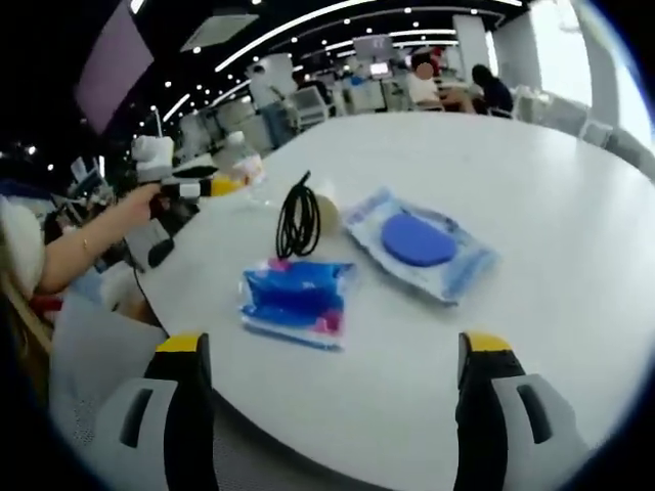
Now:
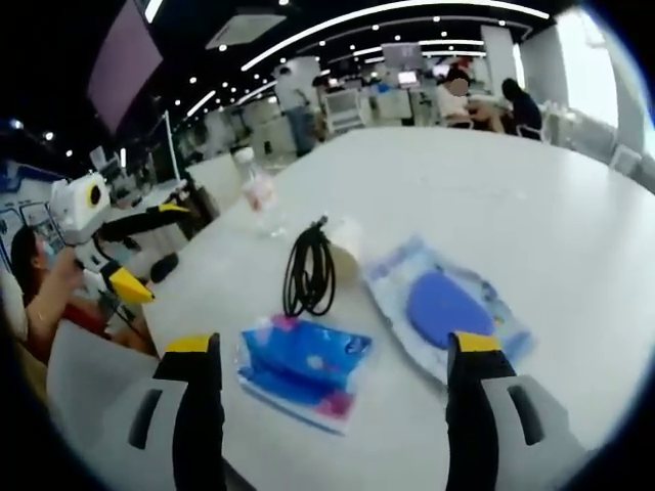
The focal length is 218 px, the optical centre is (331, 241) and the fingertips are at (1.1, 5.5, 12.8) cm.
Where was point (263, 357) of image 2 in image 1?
[264, 288]
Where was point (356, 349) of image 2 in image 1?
[342, 272]
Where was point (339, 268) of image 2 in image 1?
[323, 213]
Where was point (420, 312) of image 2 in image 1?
[393, 242]
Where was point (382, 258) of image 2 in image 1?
[356, 207]
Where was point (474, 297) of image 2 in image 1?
[439, 229]
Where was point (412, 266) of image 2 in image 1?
[383, 211]
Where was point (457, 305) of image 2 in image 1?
[425, 236]
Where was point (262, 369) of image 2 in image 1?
[261, 304]
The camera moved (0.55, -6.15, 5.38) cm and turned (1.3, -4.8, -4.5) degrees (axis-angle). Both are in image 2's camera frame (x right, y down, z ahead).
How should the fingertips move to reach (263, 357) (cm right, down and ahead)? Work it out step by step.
Match in image 1: (264, 288)
Lens distortion: too large to triangulate
Estimated depth ≈ 18.8 cm
Right of the camera ≈ -6.9 cm
Down from the camera ≈ 11.6 cm
Offset = (right, down, depth) − fingertips = (-6.9, 11.6, 18.8) − (1.1, 5.5, 12.8) = (-8.0, 6.1, 6.0) cm
Would closing now pinch that exact spot? no
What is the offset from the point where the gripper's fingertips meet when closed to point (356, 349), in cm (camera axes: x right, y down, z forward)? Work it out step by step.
Match in image 1: (342, 272)
Lens distortion: too large to triangulate
Estimated depth ≈ 19.0 cm
Right of the camera ≈ 2.4 cm
Down from the camera ≈ 10.4 cm
Offset = (right, down, depth) − fingertips = (2.4, 10.4, 19.0) − (1.1, 5.5, 12.8) = (1.3, 4.9, 6.2) cm
Would closing now pinch that exact spot? no
